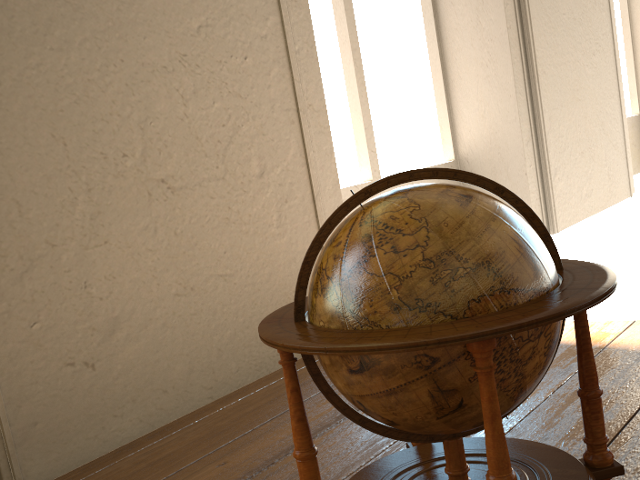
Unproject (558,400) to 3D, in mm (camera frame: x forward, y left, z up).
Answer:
(4416, -1312, -883)

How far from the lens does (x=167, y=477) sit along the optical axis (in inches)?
168

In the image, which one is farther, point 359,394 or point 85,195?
point 85,195

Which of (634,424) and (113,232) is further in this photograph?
(113,232)

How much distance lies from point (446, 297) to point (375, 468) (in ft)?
3.70

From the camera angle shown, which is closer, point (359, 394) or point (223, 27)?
point (359, 394)

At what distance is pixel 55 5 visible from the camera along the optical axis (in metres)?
4.82

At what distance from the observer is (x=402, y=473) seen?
3.23 metres

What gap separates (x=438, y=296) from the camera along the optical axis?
98.7 inches

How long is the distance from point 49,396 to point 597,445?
3.02m

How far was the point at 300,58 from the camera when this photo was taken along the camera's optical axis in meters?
6.73

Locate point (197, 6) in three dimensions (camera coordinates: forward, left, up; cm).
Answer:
(573, 86, 163)

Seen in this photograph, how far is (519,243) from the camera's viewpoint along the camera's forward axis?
2650 millimetres

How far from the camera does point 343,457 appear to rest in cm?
412

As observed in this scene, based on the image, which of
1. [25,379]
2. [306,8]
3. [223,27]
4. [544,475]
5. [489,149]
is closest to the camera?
[544,475]

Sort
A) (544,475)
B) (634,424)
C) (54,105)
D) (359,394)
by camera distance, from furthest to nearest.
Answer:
(54,105), (634,424), (544,475), (359,394)

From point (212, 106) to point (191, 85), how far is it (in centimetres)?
23

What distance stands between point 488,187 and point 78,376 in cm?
290

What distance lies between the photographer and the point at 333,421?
4.71 m

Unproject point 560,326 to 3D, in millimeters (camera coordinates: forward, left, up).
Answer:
(2770, -825, -299)

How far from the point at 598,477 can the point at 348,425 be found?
1.82 m

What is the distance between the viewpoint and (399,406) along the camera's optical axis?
2.64 m

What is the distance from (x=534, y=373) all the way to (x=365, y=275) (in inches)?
25.7
